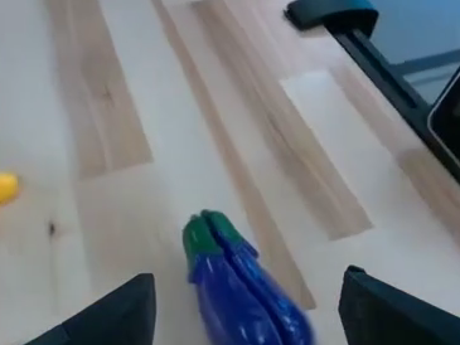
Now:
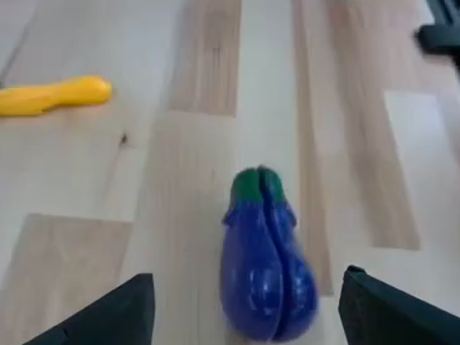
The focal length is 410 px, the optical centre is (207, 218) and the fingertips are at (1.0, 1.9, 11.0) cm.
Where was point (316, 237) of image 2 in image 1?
[277, 251]
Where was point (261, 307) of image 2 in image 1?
out of view
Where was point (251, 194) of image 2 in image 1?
[207, 246]
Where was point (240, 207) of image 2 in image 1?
[200, 261]
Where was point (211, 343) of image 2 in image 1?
out of view
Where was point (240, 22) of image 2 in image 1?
[116, 55]
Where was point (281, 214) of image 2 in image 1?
[243, 255]
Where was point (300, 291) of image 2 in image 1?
[293, 328]
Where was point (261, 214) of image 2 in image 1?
[225, 264]
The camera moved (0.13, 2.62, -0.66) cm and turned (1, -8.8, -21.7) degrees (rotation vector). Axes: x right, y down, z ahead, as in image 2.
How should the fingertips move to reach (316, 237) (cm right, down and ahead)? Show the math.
In image 1: (277, 251)
Lens distortion: small
Without the rotation = (277, 251) rotated by (-1, 8.8, 21.7) degrees = (323, 296)
Disparity in y = 296 - 237 = 59 px
Pixels from centre = 296 - 218 = 78 px
Depth = (focal length · move down - pixels from centre · move ahead) / disparity = (410 · 2.62 - 78 · (-0.66)) / 59 = (1074.2 - (-51.48)) / 59 = 1125.68 / 59 = 19.1 cm
Right of the camera = (x - centre x) · depth / focal length = (316 - 207) · 19.1 / 410 = 5.1 cm
Down from the camera = (y - centre y) · depth / focal length = (237 - 218) · 19.1 / 410 = 0.9 cm
Offset = (right, down, depth) - fingertips = (5.1, 0.9, 19.1) - (1.0, 1.9, 11.0) = (4.1, -1.0, 8.1) cm
Between the fingers? no
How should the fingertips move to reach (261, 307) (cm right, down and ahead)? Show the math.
In image 1: out of view, so can't triangulate
Depth by eye ≈ 13.3 cm
Right of the camera = (x - centre x) · depth / focal length = (261 - 207) · 13.3 / 410 = 1.8 cm
Down from the camera = (y - centre y) · depth / focal length = (307 - 218) · 13.3 / 410 = 2.9 cm
Offset = (right, down, depth) - fingertips = (1.8, 2.9, 13.3) - (1.0, 1.9, 11.0) = (0.8, 1.0, 2.3) cm
Between the fingers? no
